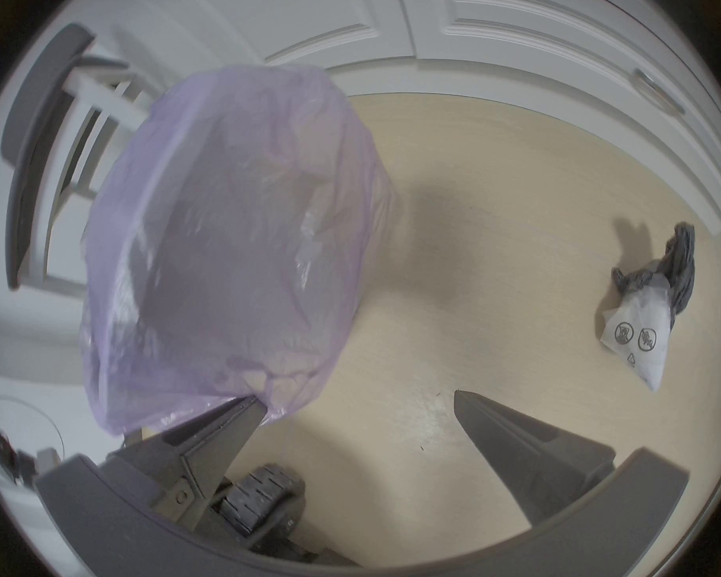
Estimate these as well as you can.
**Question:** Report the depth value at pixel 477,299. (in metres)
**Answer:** 0.219m

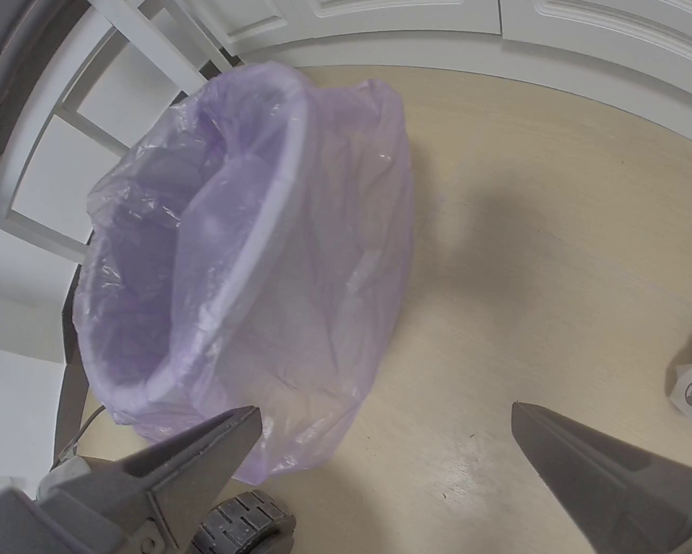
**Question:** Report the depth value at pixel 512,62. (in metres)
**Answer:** 0.301m

